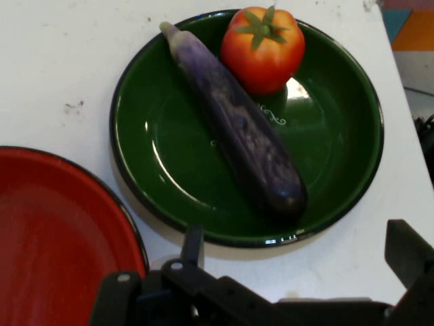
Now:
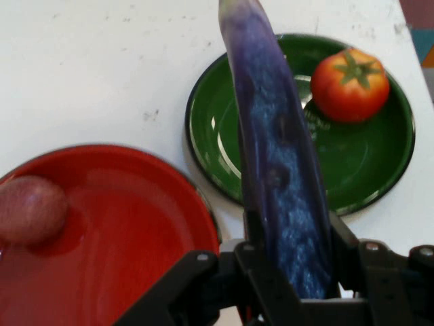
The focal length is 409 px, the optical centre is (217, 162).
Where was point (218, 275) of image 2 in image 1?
moved
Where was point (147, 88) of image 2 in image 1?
[70, 74]
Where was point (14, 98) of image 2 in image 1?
out of view
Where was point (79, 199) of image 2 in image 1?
out of view
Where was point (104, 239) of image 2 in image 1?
[7, 267]
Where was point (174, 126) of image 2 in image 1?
[102, 122]
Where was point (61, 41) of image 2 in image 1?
out of view
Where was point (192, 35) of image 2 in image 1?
[128, 10]
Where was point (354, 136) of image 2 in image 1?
[315, 135]
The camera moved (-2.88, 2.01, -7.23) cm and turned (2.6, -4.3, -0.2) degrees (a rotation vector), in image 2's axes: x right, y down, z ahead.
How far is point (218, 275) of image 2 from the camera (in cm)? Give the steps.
Match in image 1: it moved, so can't triangulate
Depth by eye ≈ 13.1 cm
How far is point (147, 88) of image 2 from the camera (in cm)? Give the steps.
Match in image 1: (70, 74)
Lens distortion: small
Corrected for the turn = (70, 74) rotated by (-2.6, 4.3, 0.2) degrees = (105, 95)
Parallax in x = 105 − 147 = -42 px
Pixels from centre = 105 − 217 = -112 px
Depth = (focal length × move right − pixels from centre × move ahead) ÷ parallax = (409 × (-2.88) − (-112) × (-7.23)) ÷ (-42) = (-1177.92 − 809.76) ÷ (-42) = -1987.68 ÷ (-42) = 47.3 cm
